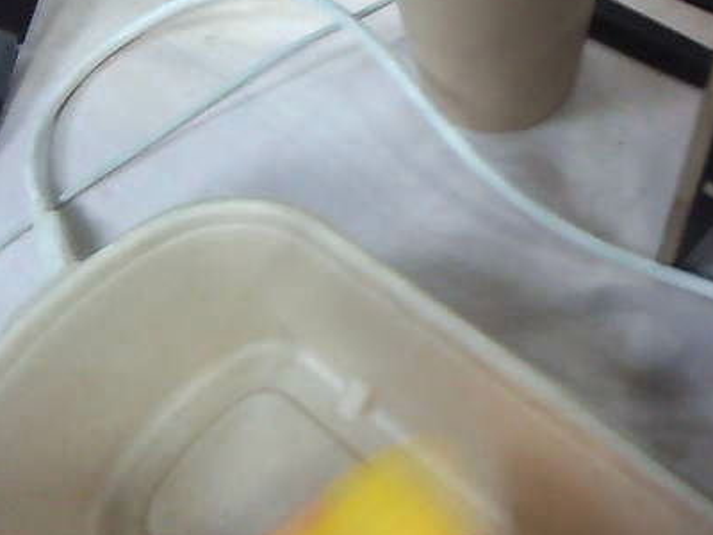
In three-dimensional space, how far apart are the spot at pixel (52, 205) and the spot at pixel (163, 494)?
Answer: ~11.0 centimetres
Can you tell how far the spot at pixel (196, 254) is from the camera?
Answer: ~20.9 centimetres
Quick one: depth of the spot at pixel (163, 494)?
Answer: ~22.3 centimetres
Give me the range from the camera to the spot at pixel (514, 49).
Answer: ~22.6 centimetres
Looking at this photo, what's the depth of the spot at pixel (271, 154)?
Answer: ~27.5 centimetres
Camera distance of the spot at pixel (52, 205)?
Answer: ~27.8 centimetres
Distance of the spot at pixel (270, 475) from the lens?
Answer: ~22.0 centimetres
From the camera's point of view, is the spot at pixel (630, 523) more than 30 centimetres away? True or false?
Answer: false
